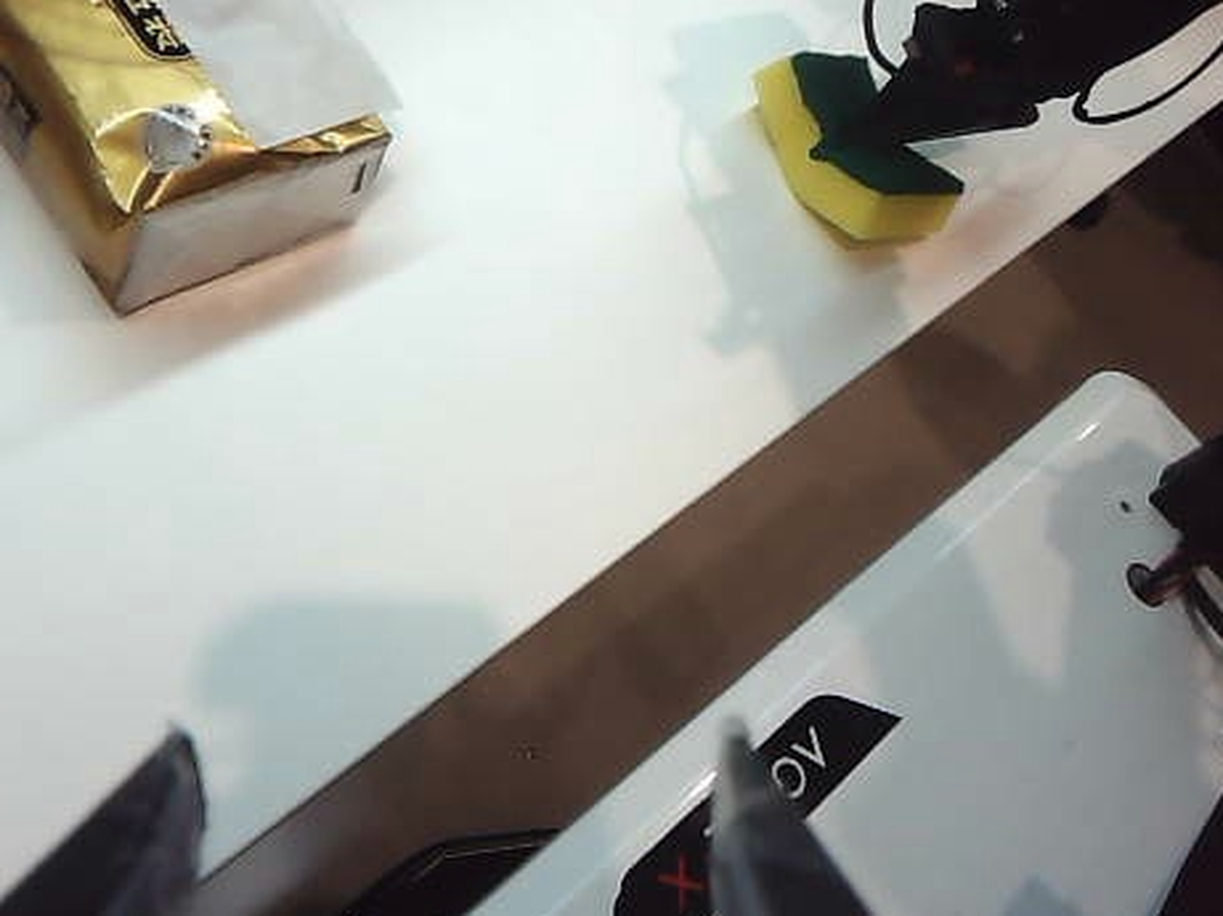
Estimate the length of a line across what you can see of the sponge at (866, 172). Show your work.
Physical span ≈ 10.7 cm
Endpoints: (778, 62), (917, 236)
Span in the image = √((917 - 778)² + (236 - 62)²) = 223 px
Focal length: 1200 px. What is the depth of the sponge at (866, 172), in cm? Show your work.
Distance from the camera = focal length · physical span / span in the image = 1200 · 10.7 / 223 = 57.6 cm
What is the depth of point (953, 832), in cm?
43.6
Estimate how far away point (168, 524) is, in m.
0.384
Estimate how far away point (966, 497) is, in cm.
52.8
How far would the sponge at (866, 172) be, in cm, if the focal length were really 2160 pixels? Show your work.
Distance from the camera = focal length · physical span / span in the image = 2160 · 10.7 / 223 = 103.6 cm
